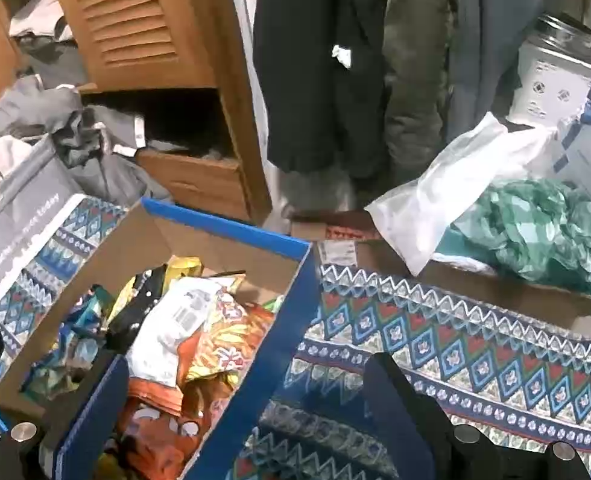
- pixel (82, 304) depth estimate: 348 mm.
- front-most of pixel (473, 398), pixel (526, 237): Pixel (473, 398).
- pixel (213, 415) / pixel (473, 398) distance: 262 mm.
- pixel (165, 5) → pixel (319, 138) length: 394 mm.
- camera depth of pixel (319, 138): 586 mm.
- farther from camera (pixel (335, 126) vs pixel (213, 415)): Pixel (335, 126).
